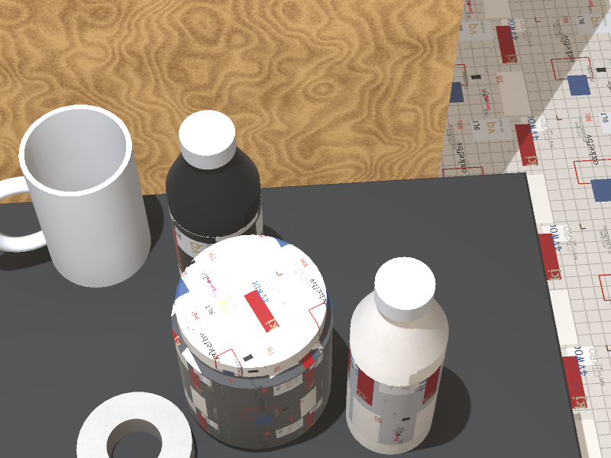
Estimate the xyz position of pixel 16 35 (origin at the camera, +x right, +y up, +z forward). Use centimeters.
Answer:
(-25.3, 17.0, 112.8)

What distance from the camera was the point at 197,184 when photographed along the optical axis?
0.700 metres

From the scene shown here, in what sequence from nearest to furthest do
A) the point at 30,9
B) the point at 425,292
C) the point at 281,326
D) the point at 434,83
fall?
the point at 425,292 → the point at 281,326 → the point at 30,9 → the point at 434,83

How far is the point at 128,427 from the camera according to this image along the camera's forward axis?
0.754 metres

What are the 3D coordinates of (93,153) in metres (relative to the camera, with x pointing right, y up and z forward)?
(-0.132, 0.047, 0.799)

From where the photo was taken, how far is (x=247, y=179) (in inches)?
28.04

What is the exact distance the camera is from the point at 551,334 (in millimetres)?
796

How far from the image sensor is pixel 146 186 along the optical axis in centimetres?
133.8

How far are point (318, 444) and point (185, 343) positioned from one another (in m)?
0.121

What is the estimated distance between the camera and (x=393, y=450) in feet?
2.460

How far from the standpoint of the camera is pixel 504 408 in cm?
77.0

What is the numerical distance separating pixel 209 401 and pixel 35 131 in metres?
0.191

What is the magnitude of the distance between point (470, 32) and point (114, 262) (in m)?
1.121

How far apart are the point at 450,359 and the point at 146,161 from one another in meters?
0.589

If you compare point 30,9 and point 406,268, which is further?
point 30,9

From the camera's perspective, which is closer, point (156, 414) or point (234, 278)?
point (234, 278)

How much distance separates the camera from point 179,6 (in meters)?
1.111
